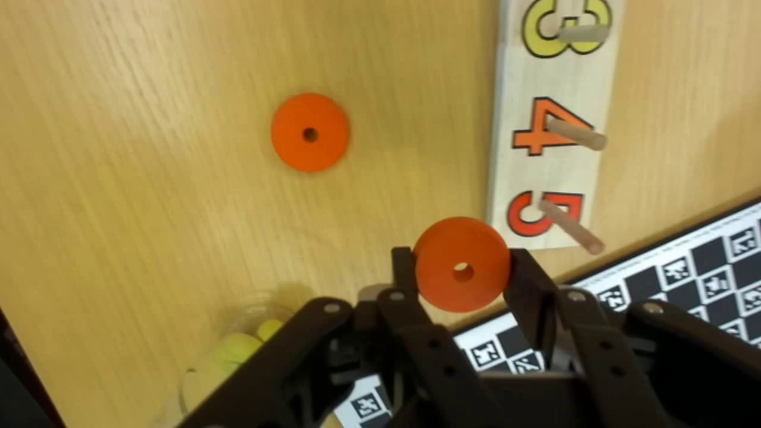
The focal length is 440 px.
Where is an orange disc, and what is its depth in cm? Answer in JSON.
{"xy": [310, 122], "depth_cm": 20.4}
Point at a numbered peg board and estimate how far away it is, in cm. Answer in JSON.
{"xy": [553, 84], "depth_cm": 20.5}
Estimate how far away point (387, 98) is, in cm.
21.2
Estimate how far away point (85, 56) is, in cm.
19.3
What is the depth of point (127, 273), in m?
0.23
